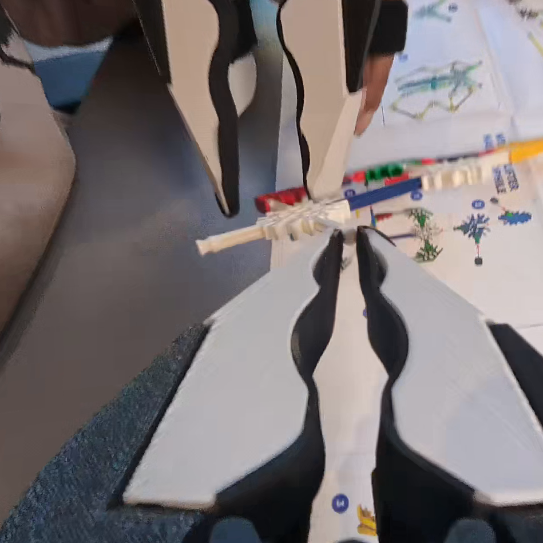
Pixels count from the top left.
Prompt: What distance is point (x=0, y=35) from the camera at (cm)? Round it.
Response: approximately 33 centimetres

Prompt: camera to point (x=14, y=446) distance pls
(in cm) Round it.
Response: approximately 25 centimetres

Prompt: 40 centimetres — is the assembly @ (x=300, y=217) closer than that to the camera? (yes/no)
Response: yes

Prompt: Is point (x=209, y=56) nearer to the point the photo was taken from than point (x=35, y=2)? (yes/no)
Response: yes

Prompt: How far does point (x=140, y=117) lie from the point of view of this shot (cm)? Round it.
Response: approximately 36 centimetres

